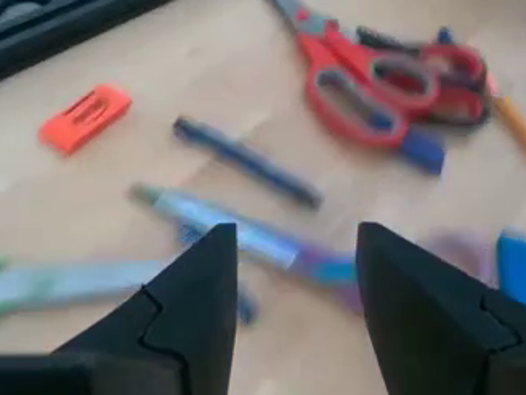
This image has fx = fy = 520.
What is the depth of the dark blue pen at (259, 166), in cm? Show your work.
Actual size: about 8.9 cm
Edge pixels: (176, 122), (321, 200)
Size in the image = sqrt((321 - 176)^2 + (200 - 122)^2) = 165 px
Depth = focal length * actual size / size in the image = 520 * 8.9 / 165 = 28.0 cm
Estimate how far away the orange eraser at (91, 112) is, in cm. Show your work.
Actual size: about 4.9 cm
Edge pixels: (47, 145), (122, 90)
Size in the image = sqrt((122 - 47)^2 + (145 - 90)^2) = 93 px
Depth = focal length * actual size / size in the image = 520 * 4.9 / 93 = 27.4 cm
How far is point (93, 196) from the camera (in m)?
0.25
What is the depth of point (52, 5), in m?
0.30
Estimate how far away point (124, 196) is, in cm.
25.4
